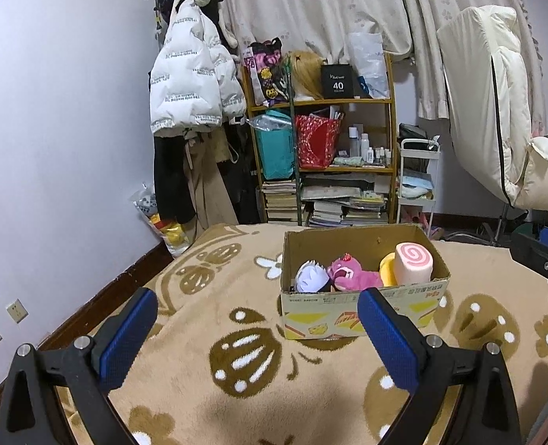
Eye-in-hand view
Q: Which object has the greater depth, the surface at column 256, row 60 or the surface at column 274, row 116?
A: the surface at column 274, row 116
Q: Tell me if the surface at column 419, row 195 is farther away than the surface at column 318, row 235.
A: yes
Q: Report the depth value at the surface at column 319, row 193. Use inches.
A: 47.7 in
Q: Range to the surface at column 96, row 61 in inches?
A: 30.0 in
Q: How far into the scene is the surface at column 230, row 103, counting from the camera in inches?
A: 38.2 in
